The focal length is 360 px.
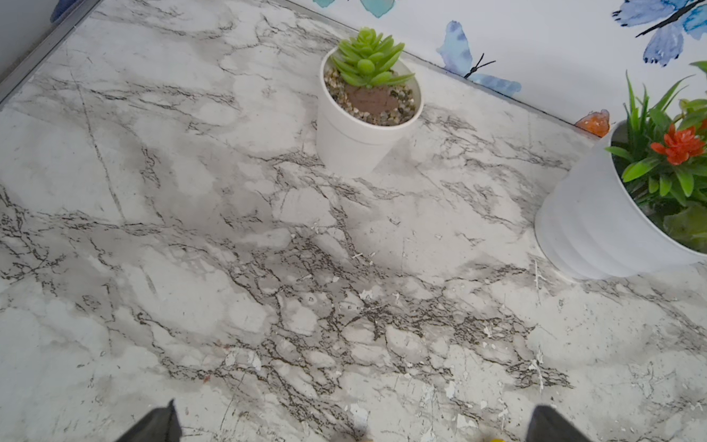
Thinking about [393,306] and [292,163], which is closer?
[393,306]

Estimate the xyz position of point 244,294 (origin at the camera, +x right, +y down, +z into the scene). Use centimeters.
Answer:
(-8.8, 5.6, 28.9)

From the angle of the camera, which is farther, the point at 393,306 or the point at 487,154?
the point at 487,154

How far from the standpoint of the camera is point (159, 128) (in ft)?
1.078

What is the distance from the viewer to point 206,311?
0.903 ft

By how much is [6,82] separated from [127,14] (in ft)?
0.446

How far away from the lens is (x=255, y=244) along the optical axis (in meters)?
0.308

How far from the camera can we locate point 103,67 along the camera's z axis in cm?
33.9

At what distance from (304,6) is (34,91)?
1.055ft

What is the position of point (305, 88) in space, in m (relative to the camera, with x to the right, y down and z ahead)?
(-0.054, -0.138, 0.397)

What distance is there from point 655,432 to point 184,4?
0.636m

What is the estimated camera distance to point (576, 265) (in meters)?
0.367

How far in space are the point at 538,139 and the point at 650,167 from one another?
0.209m

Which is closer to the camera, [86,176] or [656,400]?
[86,176]

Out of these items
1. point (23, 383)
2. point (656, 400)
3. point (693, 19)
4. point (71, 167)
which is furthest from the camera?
point (693, 19)

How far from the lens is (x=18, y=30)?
364 mm

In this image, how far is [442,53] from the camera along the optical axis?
495mm

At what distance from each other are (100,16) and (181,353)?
0.337m

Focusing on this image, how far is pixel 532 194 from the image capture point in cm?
42.9

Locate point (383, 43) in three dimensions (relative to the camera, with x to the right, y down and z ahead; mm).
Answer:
(24, -132, 285)

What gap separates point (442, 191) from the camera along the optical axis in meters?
0.392

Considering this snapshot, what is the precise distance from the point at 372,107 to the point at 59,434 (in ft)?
1.004

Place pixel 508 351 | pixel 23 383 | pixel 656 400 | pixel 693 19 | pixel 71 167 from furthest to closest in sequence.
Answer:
pixel 693 19 → pixel 656 400 → pixel 508 351 → pixel 71 167 → pixel 23 383
